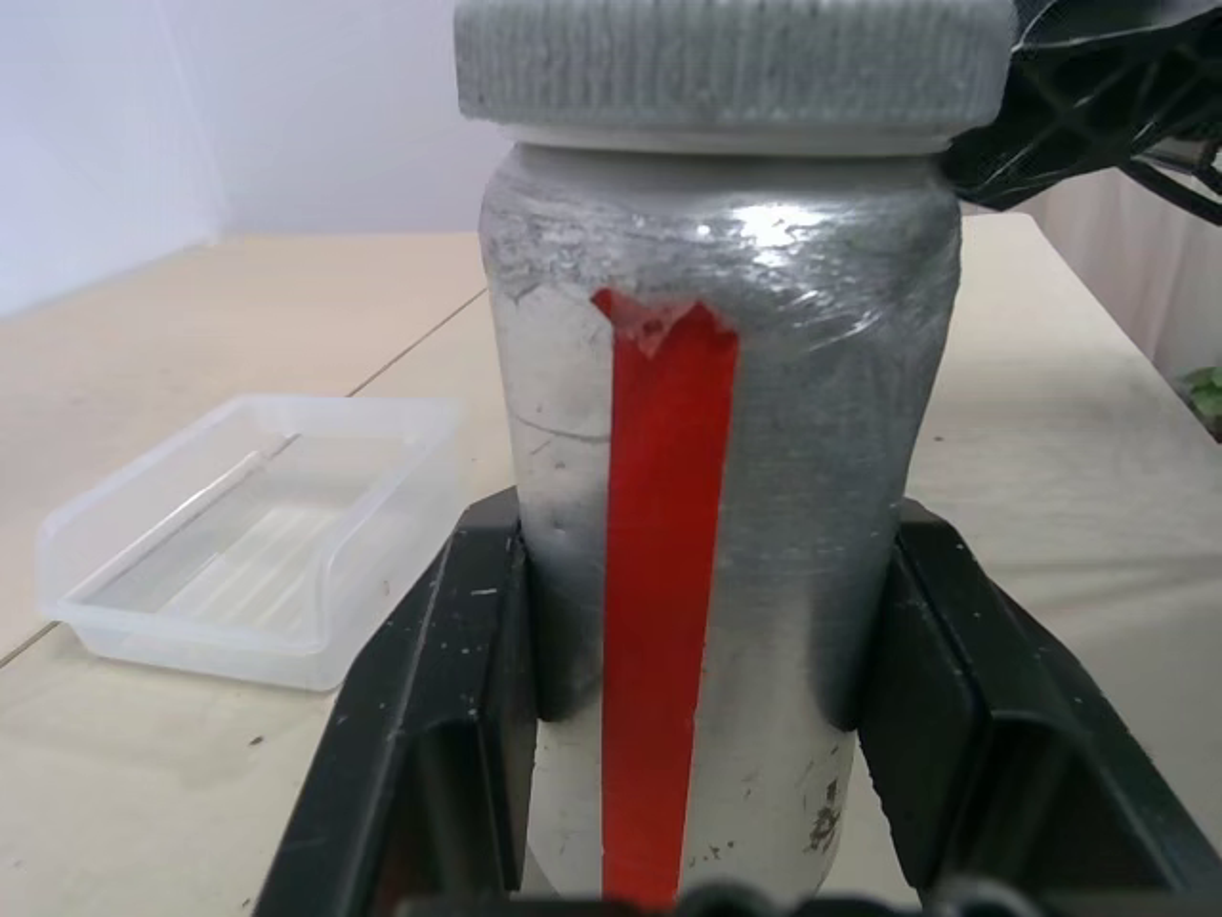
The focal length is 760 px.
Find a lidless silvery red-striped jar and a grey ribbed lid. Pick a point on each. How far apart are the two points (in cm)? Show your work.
Lidless silvery red-striped jar: pixel (718, 228), depth ≈ 5.8 cm
Grey ribbed lid: pixel (642, 65), depth ≈ 5.4 cm
Gap in the image plane ≈ 1.2 cm
Depth gap = 5.8 - 5.4 = 0.4 cm
Straight-line distance = sqrt(gap in the image plane^2 + depth gap^2) = sqrt(1.2^2 + 0.4^2) = 1.3 cm
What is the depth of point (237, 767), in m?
0.194
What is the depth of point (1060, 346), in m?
0.381
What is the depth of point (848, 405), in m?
0.061
